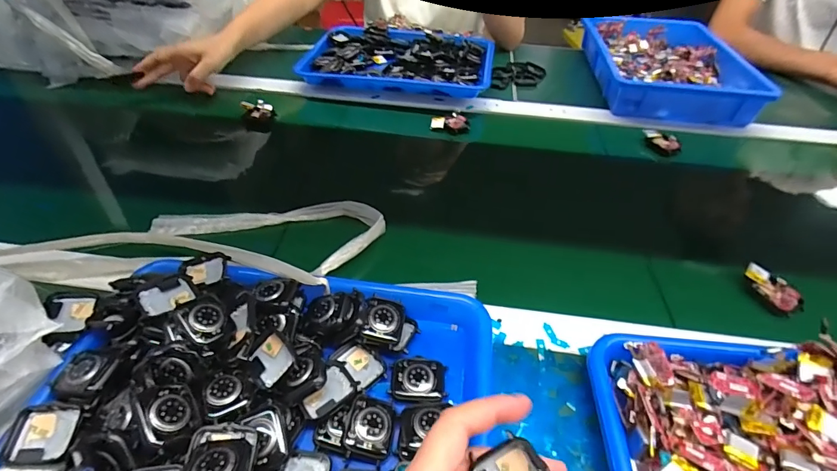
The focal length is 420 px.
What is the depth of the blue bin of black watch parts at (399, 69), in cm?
79.5
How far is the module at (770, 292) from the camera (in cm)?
43.8
